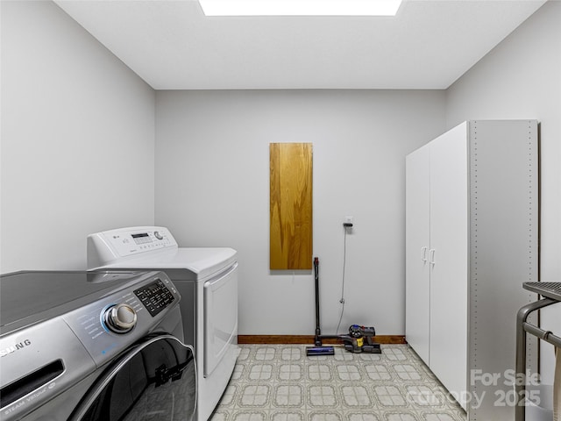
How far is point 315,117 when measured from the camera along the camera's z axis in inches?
114

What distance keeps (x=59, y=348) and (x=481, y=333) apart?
208 centimetres

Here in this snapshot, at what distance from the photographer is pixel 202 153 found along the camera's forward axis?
9.60 feet

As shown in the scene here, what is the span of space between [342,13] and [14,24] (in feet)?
5.67

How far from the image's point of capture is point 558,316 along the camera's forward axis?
5.32ft

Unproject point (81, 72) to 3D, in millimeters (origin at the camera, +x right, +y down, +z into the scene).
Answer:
(-1293, -895, 1896)

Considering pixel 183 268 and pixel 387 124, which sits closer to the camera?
pixel 183 268

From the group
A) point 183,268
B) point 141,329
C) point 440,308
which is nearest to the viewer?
point 141,329

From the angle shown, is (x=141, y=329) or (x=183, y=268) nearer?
(x=141, y=329)

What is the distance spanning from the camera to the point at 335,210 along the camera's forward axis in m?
2.88

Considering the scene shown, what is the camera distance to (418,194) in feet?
8.09

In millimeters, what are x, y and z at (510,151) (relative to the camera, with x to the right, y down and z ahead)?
(1380, -355, 1754)

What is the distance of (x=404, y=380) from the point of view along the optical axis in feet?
7.35

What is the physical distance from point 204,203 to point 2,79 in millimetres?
1730

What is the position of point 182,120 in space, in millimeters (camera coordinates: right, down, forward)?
(-979, -900, 2930)

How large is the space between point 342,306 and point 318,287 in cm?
31

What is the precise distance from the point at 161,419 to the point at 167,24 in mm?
2100

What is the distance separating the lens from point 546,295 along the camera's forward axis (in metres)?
1.30

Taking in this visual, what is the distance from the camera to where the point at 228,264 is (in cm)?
205

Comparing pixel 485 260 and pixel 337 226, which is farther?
pixel 337 226

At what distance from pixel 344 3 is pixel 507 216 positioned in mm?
1576

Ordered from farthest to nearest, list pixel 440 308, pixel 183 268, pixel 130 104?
1. pixel 130 104
2. pixel 440 308
3. pixel 183 268

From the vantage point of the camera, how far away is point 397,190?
2.89 meters
